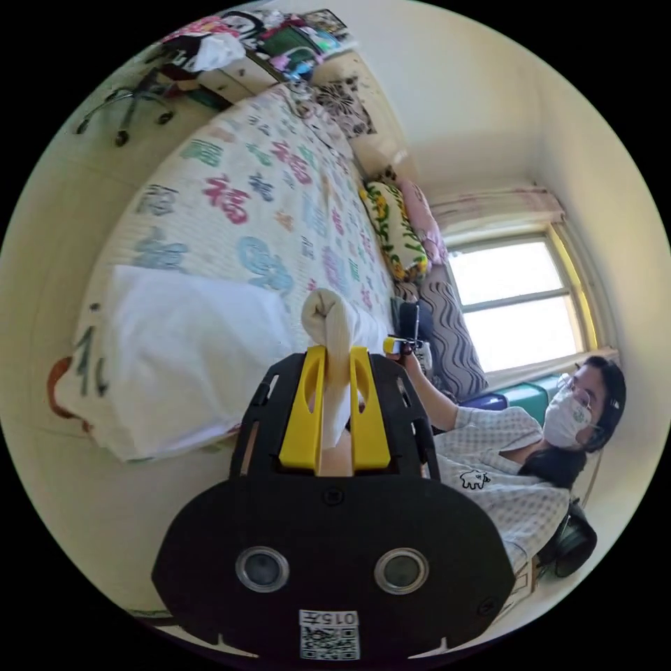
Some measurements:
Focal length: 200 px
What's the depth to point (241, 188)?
approximately 348 mm
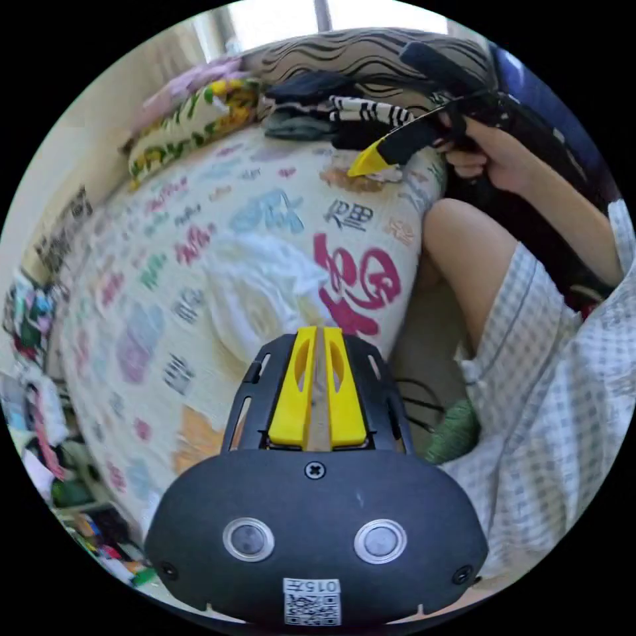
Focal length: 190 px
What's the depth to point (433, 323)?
approximately 893 mm
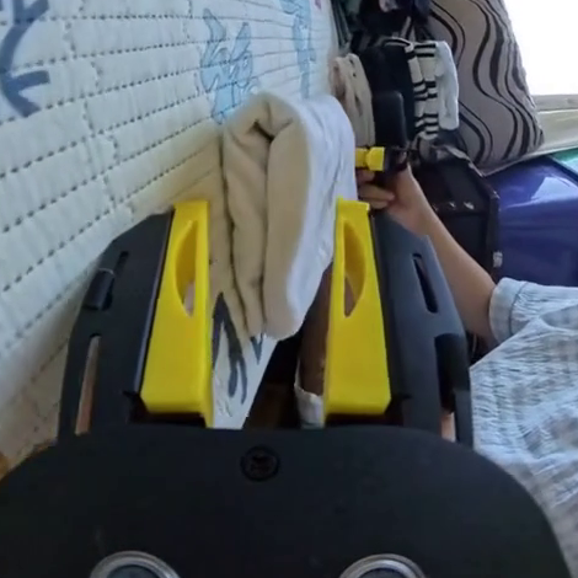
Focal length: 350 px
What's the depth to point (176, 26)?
approximately 141 mm
